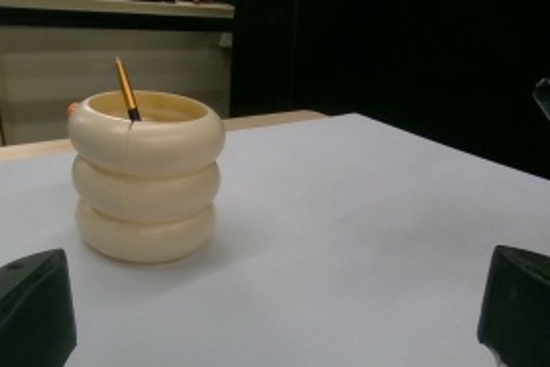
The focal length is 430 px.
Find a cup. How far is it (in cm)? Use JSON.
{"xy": [146, 169], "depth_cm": 25.5}
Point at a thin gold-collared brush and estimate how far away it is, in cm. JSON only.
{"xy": [128, 93], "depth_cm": 30.2}
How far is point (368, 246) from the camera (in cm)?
35.3
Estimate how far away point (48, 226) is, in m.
0.326
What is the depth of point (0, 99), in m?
1.356
